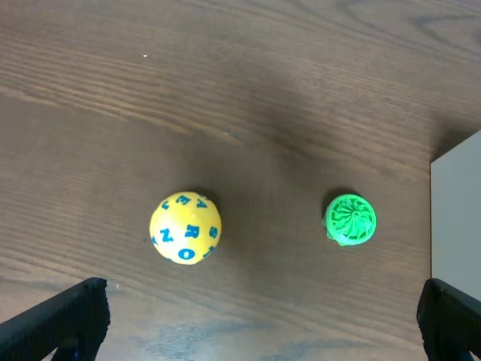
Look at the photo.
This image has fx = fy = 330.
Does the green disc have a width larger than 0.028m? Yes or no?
yes
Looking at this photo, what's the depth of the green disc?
0.326m or so.
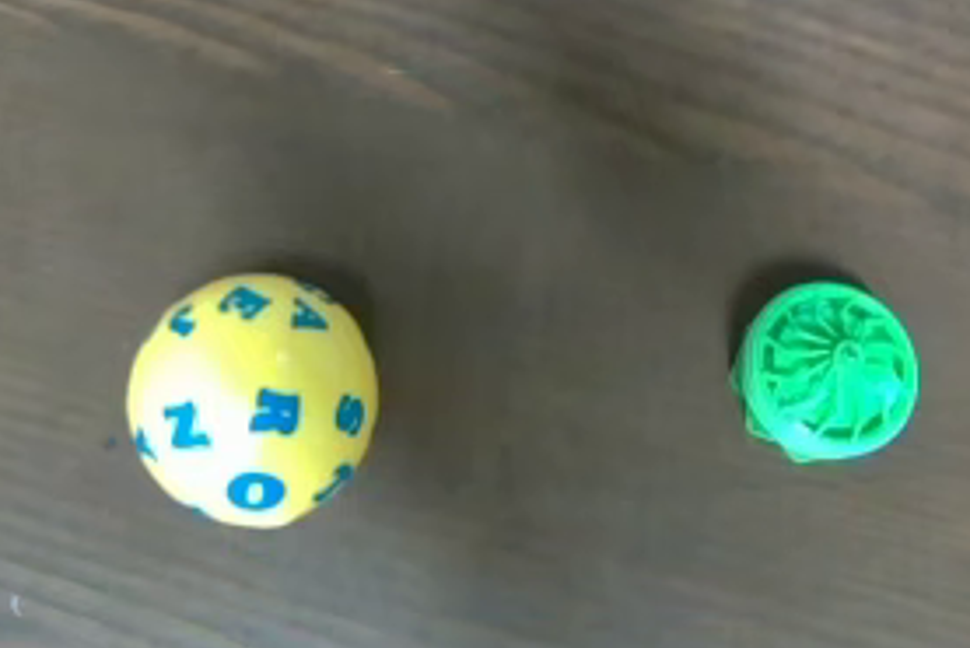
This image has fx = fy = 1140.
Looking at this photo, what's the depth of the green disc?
0.327m or so.
